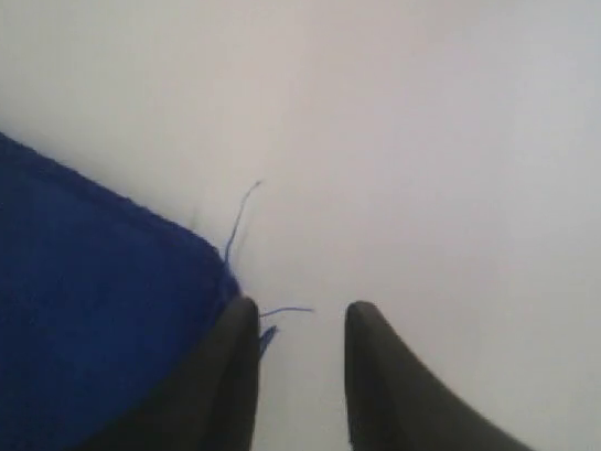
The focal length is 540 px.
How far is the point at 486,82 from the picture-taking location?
22.4cm

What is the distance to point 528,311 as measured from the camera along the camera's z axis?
0.212m

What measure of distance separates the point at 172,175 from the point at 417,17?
121 millimetres

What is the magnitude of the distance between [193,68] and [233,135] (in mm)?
24

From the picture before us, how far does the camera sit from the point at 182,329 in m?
0.151

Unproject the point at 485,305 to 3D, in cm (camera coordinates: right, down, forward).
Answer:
(6.8, 3.0, 20.3)

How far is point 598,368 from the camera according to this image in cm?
22.4

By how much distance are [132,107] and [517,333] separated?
0.520 feet

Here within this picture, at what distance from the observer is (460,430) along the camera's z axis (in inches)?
2.86

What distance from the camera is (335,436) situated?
0.552ft

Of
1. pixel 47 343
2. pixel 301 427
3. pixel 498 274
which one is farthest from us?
pixel 498 274

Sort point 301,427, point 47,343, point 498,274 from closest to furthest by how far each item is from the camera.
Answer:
1. point 47,343
2. point 301,427
3. point 498,274

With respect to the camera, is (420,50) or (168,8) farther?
(420,50)

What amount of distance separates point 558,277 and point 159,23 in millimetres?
179

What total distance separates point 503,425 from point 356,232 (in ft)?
0.285

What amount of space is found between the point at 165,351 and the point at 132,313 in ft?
0.044

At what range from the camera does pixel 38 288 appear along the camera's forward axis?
0.136 meters

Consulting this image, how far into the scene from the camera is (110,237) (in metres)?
0.146

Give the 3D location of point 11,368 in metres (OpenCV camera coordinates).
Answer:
(-0.068, 0.033, 0.131)

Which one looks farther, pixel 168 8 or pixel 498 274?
pixel 498 274

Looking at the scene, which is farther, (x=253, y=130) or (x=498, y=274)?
(x=498, y=274)

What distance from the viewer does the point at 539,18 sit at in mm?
247

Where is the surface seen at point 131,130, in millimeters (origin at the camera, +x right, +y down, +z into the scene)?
(-48, -27, 156)
